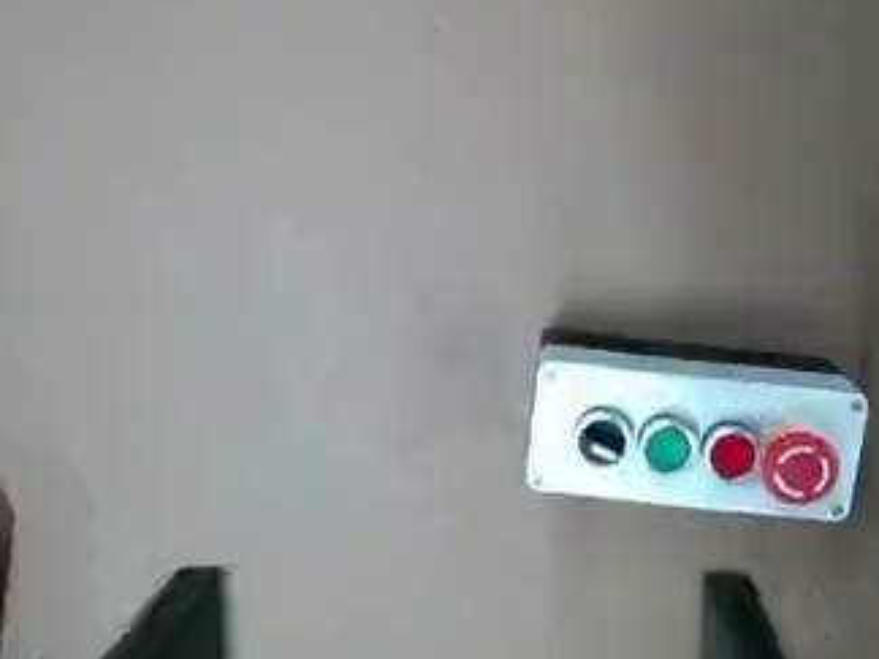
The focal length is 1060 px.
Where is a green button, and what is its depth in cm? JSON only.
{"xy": [668, 446], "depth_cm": 53.4}
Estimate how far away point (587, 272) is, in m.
0.595
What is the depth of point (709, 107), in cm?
57.6
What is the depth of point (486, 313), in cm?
60.0
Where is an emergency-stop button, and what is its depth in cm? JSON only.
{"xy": [801, 465], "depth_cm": 52.4}
